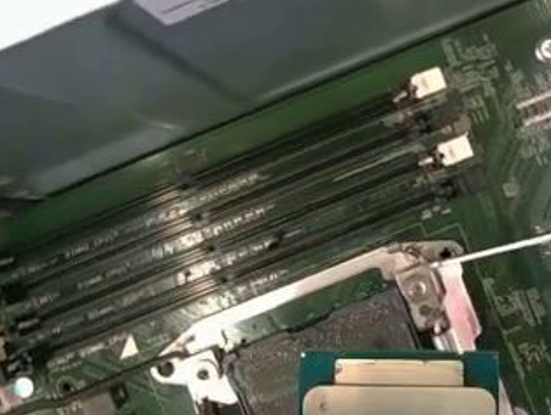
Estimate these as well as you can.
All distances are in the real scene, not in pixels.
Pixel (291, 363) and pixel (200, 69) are 4.0 in apart.
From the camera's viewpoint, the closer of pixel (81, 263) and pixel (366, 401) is pixel (366, 401).
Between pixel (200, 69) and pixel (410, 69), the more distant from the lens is pixel (410, 69).
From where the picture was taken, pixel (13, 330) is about 8.4 in away.
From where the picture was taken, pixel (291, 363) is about 8.4 in away.
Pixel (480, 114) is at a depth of 8.1 in.
